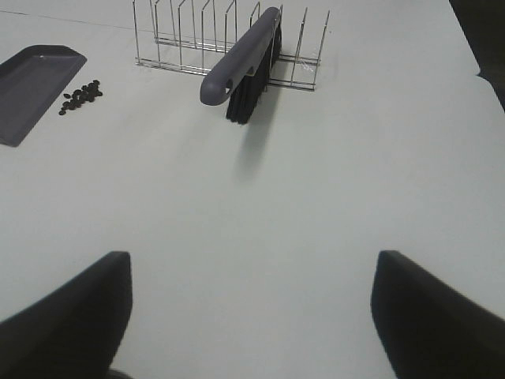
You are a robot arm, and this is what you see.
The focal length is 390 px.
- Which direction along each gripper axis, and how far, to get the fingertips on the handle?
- Relative to the jaws and in their own frame, the handle is 0.6 cm left, 3.4 cm up and 36.3 cm forward.
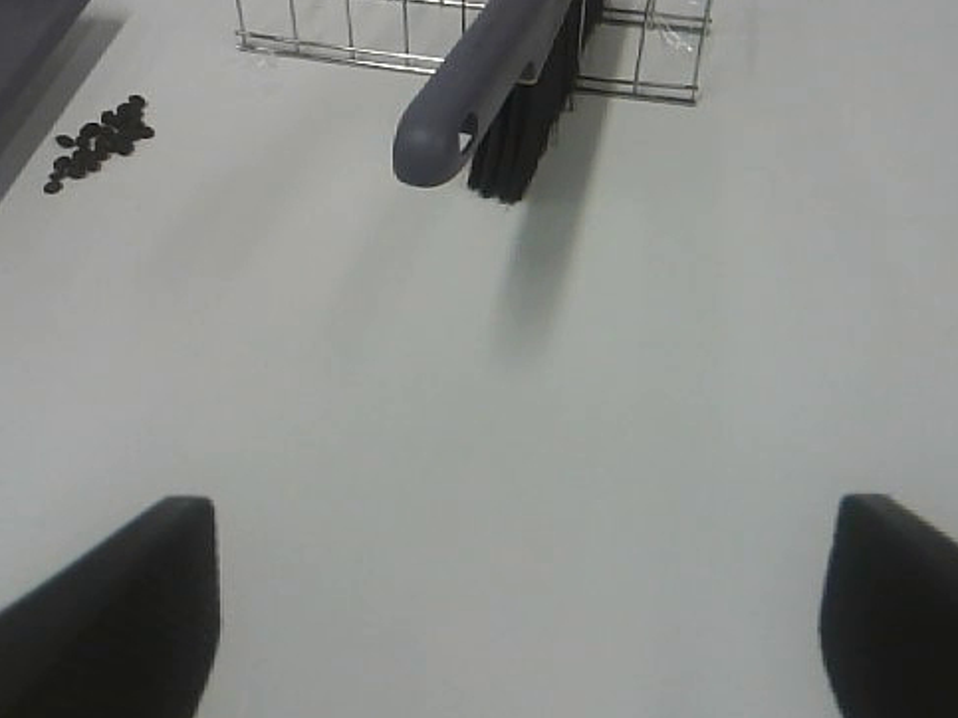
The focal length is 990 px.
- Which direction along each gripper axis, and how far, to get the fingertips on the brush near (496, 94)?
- Relative to the jaws and in their own frame, the brush near (496, 94) is 0.4 cm left, 0.6 cm up and 32.8 cm forward.
